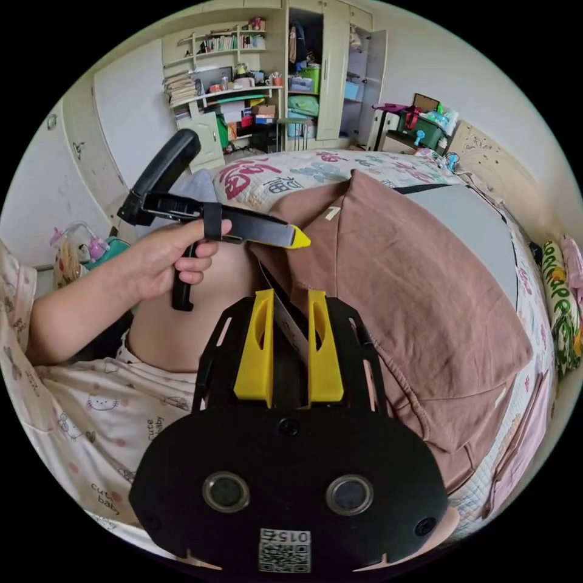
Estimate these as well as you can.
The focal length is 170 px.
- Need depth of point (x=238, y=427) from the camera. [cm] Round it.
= 4
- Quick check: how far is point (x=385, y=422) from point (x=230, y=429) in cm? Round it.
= 5
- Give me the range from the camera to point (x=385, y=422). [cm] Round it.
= 4
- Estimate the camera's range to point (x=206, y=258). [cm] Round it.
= 17
